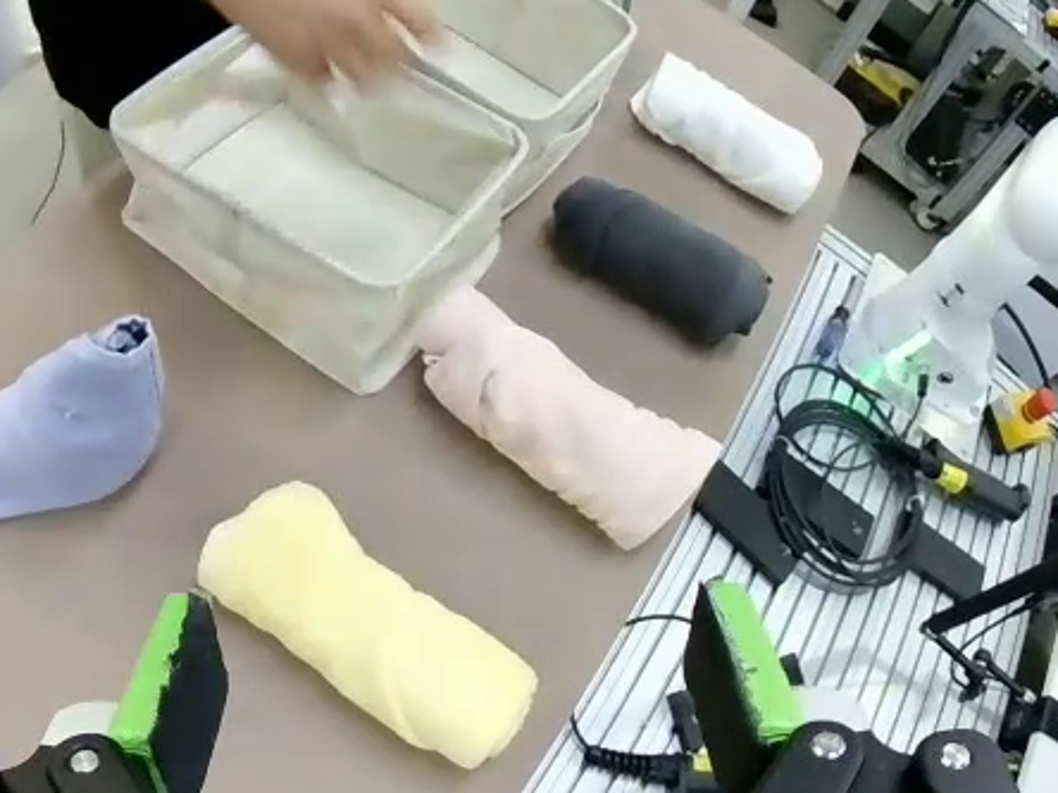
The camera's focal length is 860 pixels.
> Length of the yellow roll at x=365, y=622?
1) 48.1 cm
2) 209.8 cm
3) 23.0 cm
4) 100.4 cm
3
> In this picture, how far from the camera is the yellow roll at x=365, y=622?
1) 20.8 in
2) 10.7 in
1
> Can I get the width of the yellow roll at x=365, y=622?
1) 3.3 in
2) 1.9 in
1
